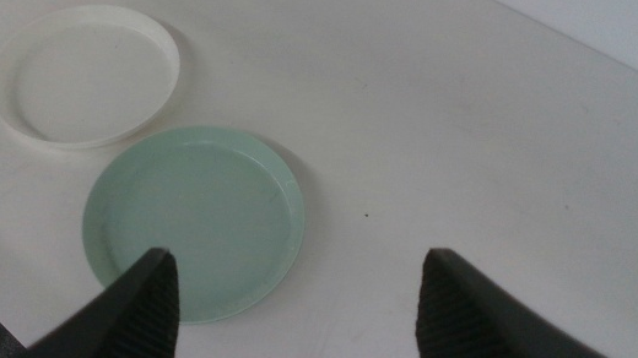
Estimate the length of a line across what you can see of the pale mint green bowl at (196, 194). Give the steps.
Real span ~ 18.2 cm
Edges: (101, 174), (291, 264)
Span in pixels = sqrt((291 - 101)**2 + (264 - 174)**2) = 210 px
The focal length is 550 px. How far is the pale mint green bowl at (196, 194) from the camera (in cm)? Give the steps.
Depth = focal length * real span / span in pixels = 550 * 18.2 / 210 = 47.7 cm
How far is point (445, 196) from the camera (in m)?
0.504
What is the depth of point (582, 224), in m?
0.490
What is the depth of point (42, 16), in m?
0.631
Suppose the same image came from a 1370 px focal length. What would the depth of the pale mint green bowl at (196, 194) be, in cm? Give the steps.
Depth = focal length * real span / span in pixels = 1370 * 18.2 / 210 = 118.7 cm
